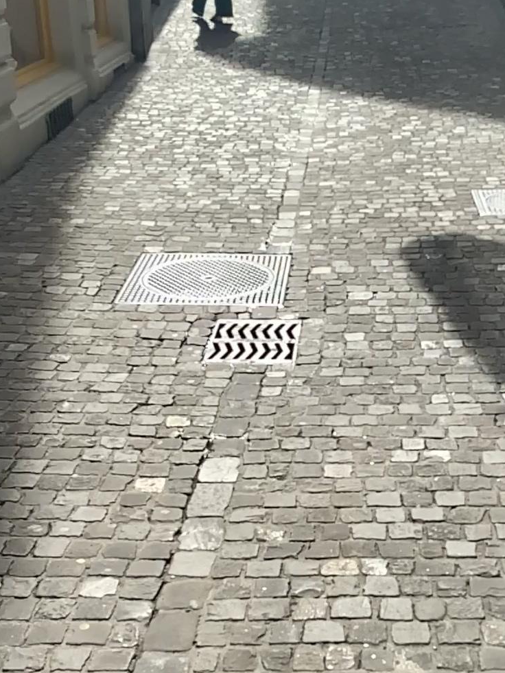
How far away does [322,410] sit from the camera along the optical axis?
3918 mm

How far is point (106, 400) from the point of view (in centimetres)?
406

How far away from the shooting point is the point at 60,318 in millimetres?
4860

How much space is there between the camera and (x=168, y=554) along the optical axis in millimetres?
3014

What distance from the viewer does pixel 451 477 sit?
11.0 ft

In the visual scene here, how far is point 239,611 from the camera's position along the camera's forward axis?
2738mm

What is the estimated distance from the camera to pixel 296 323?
4.75m

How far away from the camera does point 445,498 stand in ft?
10.6

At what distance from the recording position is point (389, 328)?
4.67 meters
